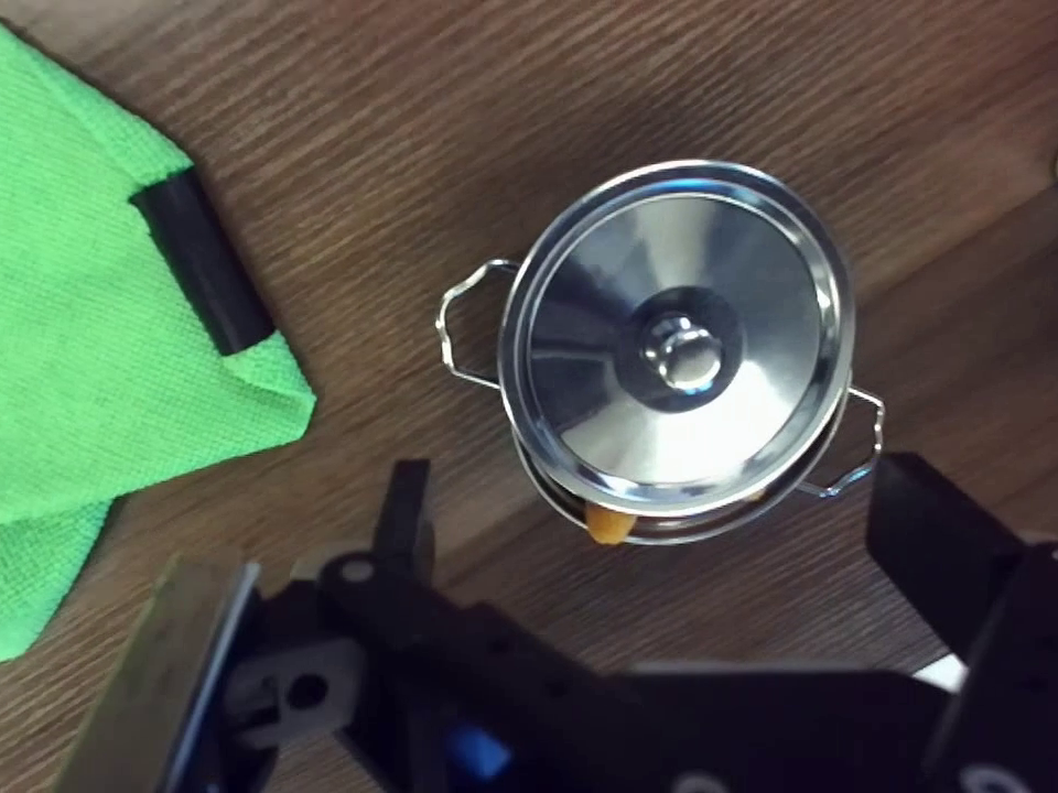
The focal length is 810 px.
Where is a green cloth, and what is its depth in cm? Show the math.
Location: (13, 332)
Endpoints: (65, 69), (65, 599)
Apparent span = 599 − 69 = 530 px
Physical span ≈ 15.6 cm
Distance from the camera = focal length × physical span / apparent span = 810 × 15.6 / 530 = 23.8 cm
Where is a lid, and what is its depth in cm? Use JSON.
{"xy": [677, 341], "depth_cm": 20.5}
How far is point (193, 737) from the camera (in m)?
0.085
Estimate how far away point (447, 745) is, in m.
0.096
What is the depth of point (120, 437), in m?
0.229
